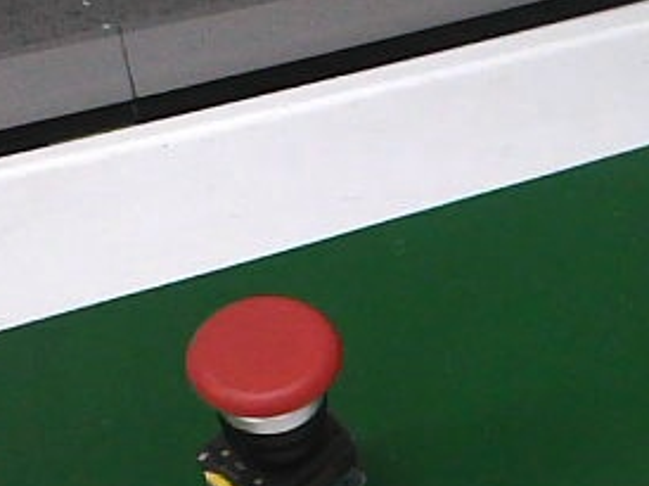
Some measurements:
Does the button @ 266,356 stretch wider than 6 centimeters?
No

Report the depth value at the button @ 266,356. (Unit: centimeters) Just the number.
28.2

